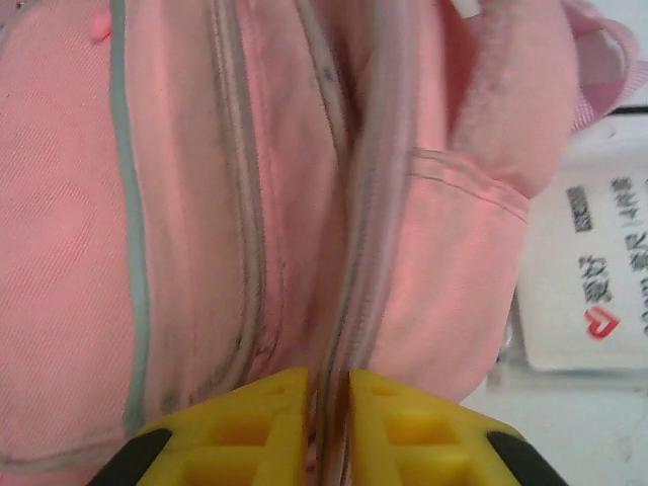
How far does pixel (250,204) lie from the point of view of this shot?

13.7 cm

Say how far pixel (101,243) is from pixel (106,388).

5.3 cm

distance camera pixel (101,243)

15.1 cm

